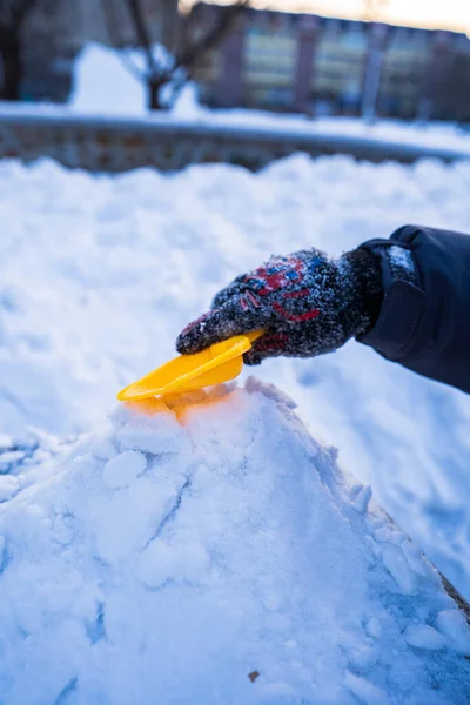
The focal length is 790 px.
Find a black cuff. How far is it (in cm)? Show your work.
Position in the image: (395, 299)
Endpoints: (391, 358), (396, 243)
Size in pixels = √((396 - 391)² + (358 - 243)²) = 115 px
True size ≈ 9.8 cm
Depth = focal length · true size / size in pixels = 790 · 9.8 / 115 = 67.3 cm
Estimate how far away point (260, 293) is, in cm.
64.9
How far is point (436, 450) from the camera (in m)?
0.87
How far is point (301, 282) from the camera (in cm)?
65.6
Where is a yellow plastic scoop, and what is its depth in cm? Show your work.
Position in the image: (194, 369)
Endpoints: (119, 398), (263, 331)
Size in pixels = √((263 - 119)² + (398 - 331)²) = 159 px
True size ≈ 12.5 cm
Depth = focal length · true size / size in pixels = 790 · 12.5 / 159 = 62.1 cm
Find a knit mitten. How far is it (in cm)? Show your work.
Position in the image: (294, 304)
Endpoints: (179, 337), (381, 283)
Size in pixels = √((381 - 179)² + (337 - 283)²) = 209 px
True size ≈ 17.6 cm
Depth = focal length · true size / size in pixels = 790 · 17.6 / 209 = 66.5 cm
